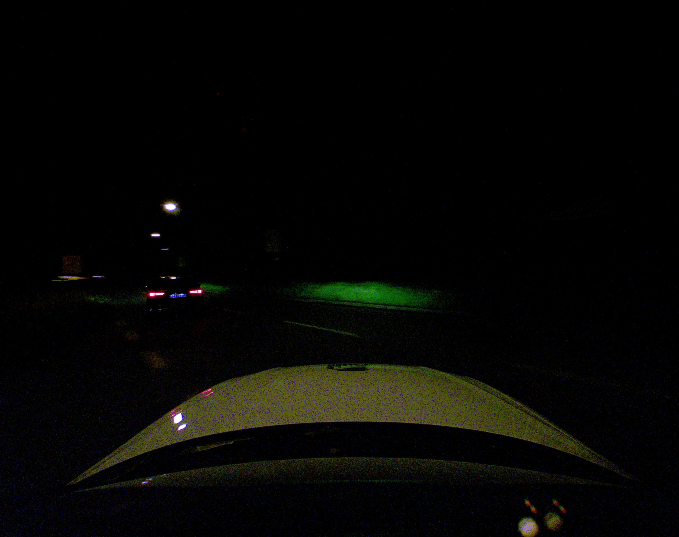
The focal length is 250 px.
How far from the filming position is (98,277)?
74022 mm

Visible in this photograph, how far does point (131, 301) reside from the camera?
57.7ft

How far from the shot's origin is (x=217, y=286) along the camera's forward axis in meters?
24.0

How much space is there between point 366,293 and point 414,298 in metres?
2.17

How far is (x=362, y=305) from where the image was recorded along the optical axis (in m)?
10.6

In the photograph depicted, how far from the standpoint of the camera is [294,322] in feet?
25.5

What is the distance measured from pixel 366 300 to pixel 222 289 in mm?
16086

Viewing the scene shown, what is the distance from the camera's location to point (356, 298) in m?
11.1

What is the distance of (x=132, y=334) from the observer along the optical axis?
6.93 meters

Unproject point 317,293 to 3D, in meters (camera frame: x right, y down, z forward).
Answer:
(-1.36, 1.34, 12.93)

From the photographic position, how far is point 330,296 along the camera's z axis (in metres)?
12.3

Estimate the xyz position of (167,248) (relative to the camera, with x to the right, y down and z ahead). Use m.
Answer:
(-41.68, -4.17, 59.92)

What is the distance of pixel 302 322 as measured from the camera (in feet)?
25.3

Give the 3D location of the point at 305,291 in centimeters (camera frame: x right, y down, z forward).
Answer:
(-210, 132, 1386)
